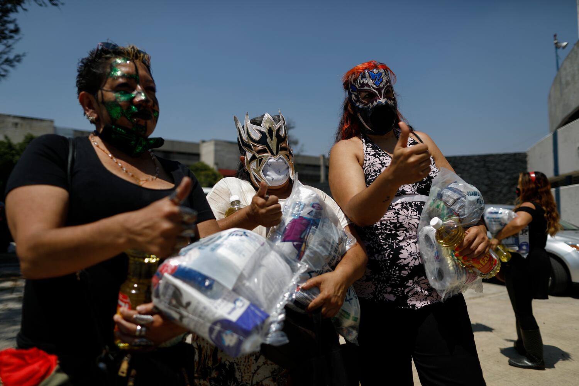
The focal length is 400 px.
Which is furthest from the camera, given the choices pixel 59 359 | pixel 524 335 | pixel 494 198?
pixel 494 198

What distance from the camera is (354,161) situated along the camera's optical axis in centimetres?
224

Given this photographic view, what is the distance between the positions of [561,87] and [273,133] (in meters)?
17.8

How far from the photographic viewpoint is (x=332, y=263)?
194 cm

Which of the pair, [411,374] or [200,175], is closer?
[411,374]

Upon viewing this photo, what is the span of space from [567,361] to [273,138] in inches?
167

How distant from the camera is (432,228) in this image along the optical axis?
2047 mm

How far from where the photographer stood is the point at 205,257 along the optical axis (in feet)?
4.33

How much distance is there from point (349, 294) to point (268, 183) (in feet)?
2.49

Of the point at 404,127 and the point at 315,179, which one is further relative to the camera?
the point at 315,179

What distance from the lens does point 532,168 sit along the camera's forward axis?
62.7 feet

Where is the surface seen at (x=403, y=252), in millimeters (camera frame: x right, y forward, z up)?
(605, 2117, -316)

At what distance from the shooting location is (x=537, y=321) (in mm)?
5789

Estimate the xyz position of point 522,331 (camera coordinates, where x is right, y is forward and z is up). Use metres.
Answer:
(2.41, 4.13, -1.43)

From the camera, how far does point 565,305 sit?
21.6 ft

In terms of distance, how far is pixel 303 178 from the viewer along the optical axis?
38.4 meters

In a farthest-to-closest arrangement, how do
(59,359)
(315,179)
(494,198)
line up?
(315,179) → (494,198) → (59,359)

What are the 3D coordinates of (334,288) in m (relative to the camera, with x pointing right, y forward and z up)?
(0.20, 1.81, -0.44)

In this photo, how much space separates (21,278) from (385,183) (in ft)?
30.9

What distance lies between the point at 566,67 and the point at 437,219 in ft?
54.9

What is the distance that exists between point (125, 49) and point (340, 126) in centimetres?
140

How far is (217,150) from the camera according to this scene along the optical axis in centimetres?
4125

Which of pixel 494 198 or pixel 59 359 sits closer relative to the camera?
pixel 59 359
